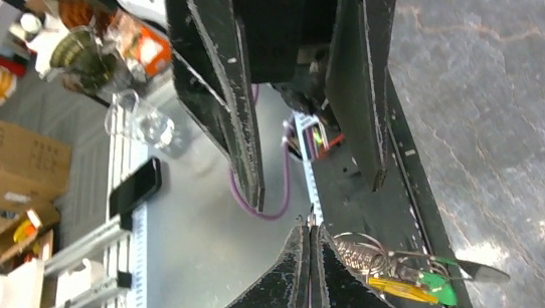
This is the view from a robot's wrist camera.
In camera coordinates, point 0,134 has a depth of 273.8 centimeters.
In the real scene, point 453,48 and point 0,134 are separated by 287.1 centimeters, point to point.
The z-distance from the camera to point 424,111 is 51.5 centimeters.
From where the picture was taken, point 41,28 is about 119.9 centimeters away.
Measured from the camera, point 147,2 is 50.4 centimeters away.
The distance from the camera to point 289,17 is 20.0 centimeters.
